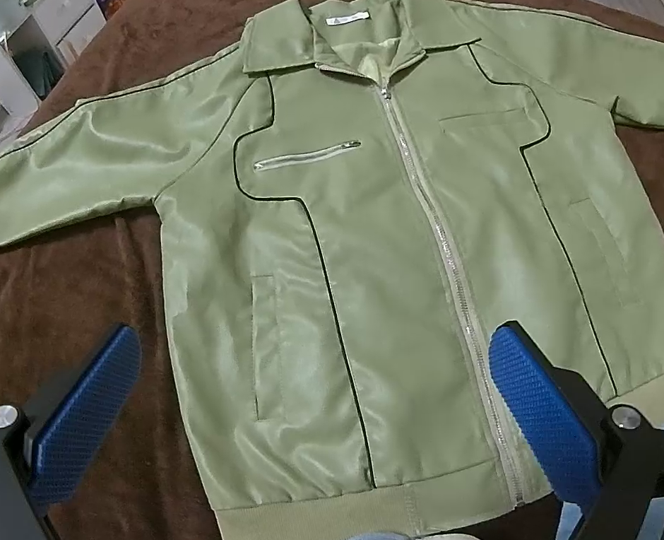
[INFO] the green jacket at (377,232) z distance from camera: 41.3 cm
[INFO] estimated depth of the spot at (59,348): 37.1 cm
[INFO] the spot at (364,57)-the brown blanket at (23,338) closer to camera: the brown blanket at (23,338)
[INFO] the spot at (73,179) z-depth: 44.0 cm
